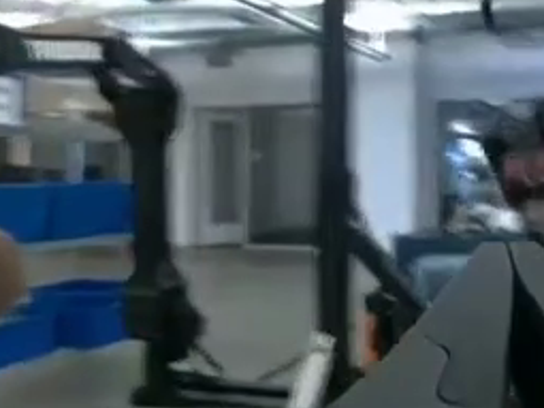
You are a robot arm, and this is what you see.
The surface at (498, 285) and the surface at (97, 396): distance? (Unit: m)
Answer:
They're about 3.801 metres apart.
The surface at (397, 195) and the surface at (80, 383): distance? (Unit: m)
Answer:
They're about 2.307 metres apart.
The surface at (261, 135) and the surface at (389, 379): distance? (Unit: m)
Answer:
They're about 5.235 metres apart.
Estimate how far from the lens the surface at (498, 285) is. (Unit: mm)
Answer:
Its depth is about 84 millimetres.
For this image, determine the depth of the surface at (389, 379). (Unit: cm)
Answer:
Estimated at 6.4 centimetres.
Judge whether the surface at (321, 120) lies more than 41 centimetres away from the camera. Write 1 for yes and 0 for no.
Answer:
1
